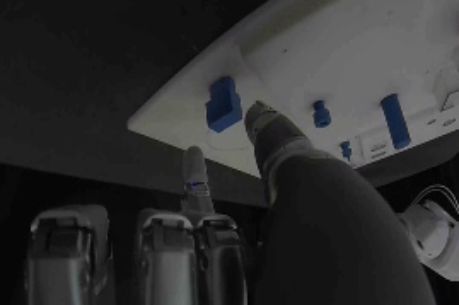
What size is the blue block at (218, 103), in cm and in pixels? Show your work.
True size ≈ 2.4 cm
Opposite edges: (204, 106), (240, 101)
Apparent size = √((240 − 204)² + (106 − 101)²) = 36 px
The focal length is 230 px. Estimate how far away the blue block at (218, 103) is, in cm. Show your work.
Depth = focal length × true size ÷ apparent size = 230 × 2.4 ÷ 36 = 15.3 cm
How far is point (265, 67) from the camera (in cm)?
12.4
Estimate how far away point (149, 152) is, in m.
0.226
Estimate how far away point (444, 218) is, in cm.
36.7
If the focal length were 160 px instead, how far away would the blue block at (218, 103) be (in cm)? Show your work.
Depth = focal length × true size ÷ apparent size = 160 × 2.4 ÷ 36 = 10.7 cm
